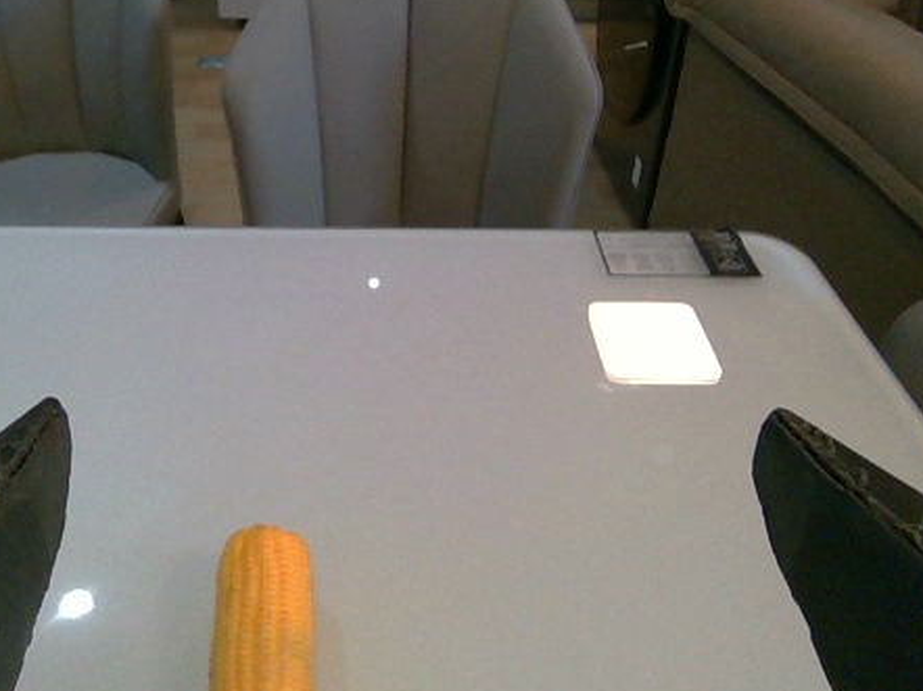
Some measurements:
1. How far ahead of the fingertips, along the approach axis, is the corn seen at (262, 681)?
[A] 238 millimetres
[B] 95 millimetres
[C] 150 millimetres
[C] 150 millimetres
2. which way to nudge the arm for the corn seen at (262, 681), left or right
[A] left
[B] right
[A] left
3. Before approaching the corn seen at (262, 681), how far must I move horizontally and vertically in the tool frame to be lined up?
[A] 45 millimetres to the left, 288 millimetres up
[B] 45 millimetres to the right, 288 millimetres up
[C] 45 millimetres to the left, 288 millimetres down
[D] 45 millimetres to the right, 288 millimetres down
[C] 45 millimetres to the left, 288 millimetres down
